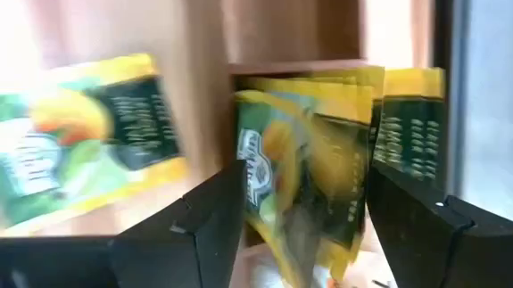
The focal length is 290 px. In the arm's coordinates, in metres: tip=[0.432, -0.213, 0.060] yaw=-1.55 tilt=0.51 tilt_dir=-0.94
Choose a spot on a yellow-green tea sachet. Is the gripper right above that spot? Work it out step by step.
Yellow-green tea sachet: pixel (303, 185)
Where the gripper would land: (312, 176)
Error right in the image: about -0.004 m
Error up in the image: about -0.003 m
Image right, in the arm's axes = (cos(yaw), sin(yaw)) = (cos(-1.55), sin(-1.55)) = (0.021, -1.000)
Image up, in the arm's axes = (-sin(yaw), cos(yaw)) = (1.000, 0.021)
Move = error right * image right + error up * image up = -0.004 * (0.021, -1.000) + (-0.003) * (1.000, 0.021) = (-0.003, 0.004) m
Target = tip + move = (0.432, -0.213) + (-0.003, 0.004) = (0.429, -0.209) m
Length of the move = sqrt((-0.003)^2 + 0.004^2) = 0.005 m
Lined up (within 0.02 m)? 0.005 < 0.02, so yes
